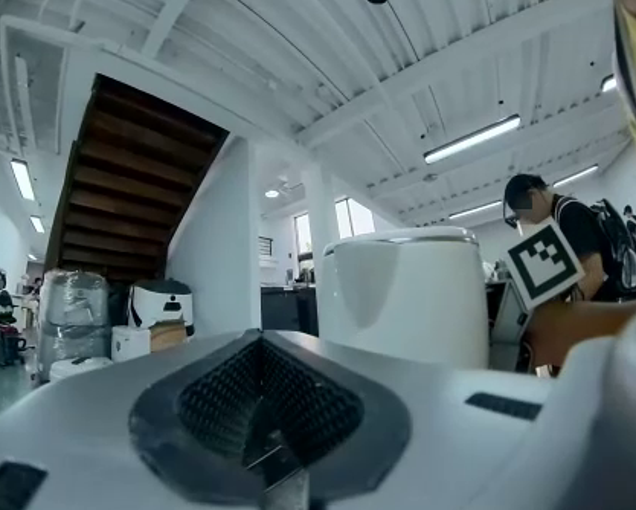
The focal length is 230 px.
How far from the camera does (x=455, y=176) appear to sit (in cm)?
382.4

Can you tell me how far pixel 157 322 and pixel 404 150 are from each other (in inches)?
134.46

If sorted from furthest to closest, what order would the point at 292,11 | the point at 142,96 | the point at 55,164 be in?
1. the point at 55,164
2. the point at 142,96
3. the point at 292,11

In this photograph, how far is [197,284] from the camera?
7.175ft

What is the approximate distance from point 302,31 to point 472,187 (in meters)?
4.516

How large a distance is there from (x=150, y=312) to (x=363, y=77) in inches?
109.97

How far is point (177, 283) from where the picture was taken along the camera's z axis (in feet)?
6.269

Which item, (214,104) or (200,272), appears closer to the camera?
(214,104)

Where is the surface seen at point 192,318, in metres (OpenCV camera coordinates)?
(-1.246, 0.698, 2.143)

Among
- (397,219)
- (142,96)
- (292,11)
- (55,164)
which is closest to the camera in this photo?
(292,11)

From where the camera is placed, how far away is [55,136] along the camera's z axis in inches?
44.00

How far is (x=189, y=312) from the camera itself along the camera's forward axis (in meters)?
1.940

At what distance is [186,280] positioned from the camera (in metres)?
2.330

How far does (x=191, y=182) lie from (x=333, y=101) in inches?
66.56

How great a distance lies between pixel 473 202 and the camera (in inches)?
187.51

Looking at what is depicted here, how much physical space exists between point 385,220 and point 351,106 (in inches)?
131.61

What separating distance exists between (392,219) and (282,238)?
2.409 m

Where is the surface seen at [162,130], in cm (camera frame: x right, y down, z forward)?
(-138.2, -112.0, 157.3)

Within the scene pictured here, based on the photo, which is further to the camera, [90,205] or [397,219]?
[397,219]

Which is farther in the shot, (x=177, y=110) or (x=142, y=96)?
(x=177, y=110)

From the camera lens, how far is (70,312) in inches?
44.46

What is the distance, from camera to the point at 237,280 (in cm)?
181.1

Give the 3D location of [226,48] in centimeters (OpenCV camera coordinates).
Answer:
(-59.6, -151.7, 118.3)
